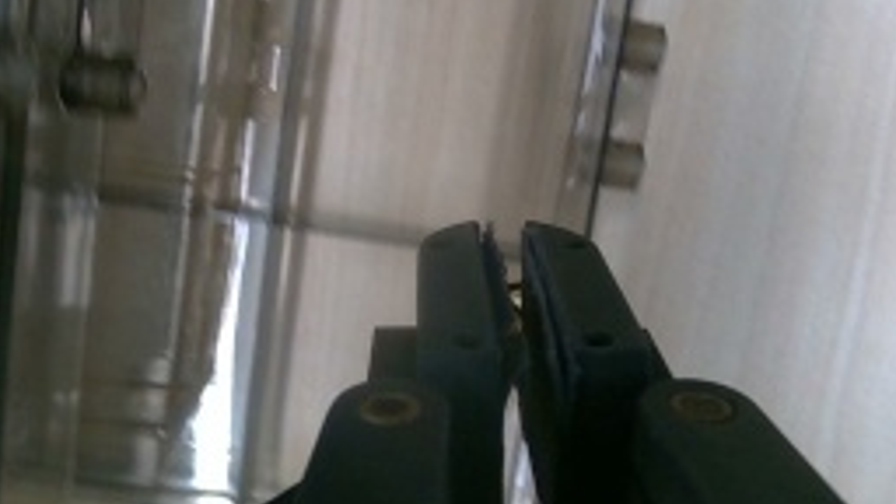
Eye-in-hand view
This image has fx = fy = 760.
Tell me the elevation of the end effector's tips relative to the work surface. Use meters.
0.068
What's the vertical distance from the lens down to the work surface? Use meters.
0.179
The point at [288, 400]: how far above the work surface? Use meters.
0.000
